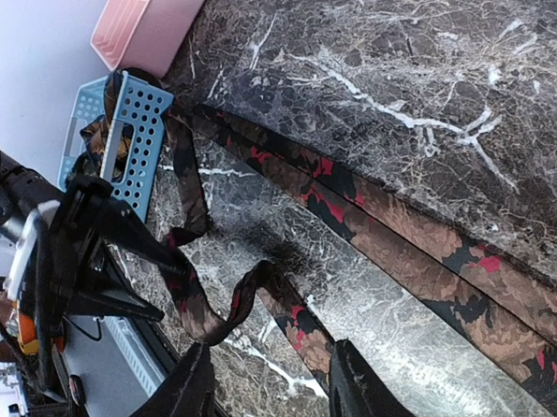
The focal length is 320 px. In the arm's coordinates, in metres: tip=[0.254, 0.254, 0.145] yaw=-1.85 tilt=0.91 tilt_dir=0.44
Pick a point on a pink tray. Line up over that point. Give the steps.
Pink tray: pixel (154, 3)
Going straight down, the gripper lands at: (402, 298)
Gap right in the image ~ -0.253 m
Gap up in the image ~ 0.357 m
Image right, in the arm's axes = (cos(yaw), sin(yaw)) = (cos(-1.85), sin(-1.85)) = (-0.276, -0.961)
Image up, in the arm's axes = (-sin(yaw), cos(yaw)) = (0.961, -0.276)
Move = gap right * image right + gap up * image up = -0.253 * (-0.276, -0.961) + 0.357 * (0.961, -0.276) = (0.413, 0.145) m
Goal = tip + move = (0.254, 0.254) + (0.413, 0.145) = (0.667, 0.399) m
Distance to move = sqrt(0.413**2 + 0.145**2) = 0.438 m
Lined up before the move (within 0.02 m)? 0.438 >= 0.02, so no
